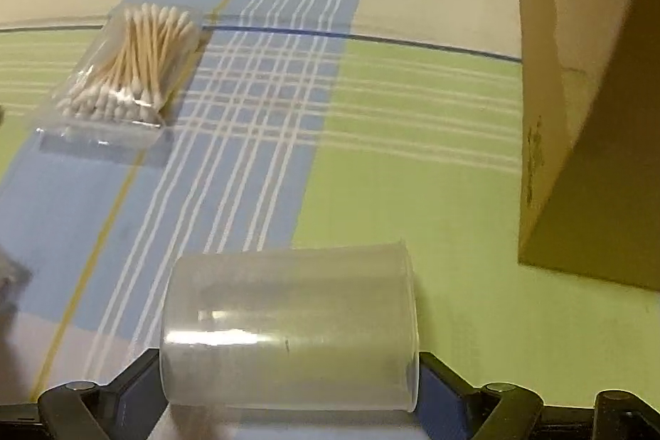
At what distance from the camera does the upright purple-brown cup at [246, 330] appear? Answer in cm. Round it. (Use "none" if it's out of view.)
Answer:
none
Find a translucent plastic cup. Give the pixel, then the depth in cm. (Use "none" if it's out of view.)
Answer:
[291, 325], 13 centimetres
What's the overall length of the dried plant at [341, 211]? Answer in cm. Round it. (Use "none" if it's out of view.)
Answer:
none
